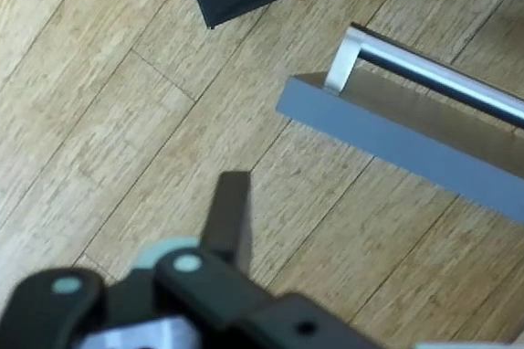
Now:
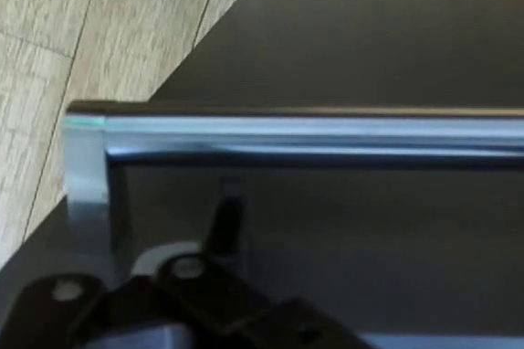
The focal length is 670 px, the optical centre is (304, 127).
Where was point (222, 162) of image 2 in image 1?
moved
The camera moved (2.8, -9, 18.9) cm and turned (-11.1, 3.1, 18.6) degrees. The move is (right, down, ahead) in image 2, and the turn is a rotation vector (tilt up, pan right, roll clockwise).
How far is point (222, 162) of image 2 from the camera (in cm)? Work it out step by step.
Same point in image 1: it moved, so can't triangulate
Depth ≈ 14.7 cm
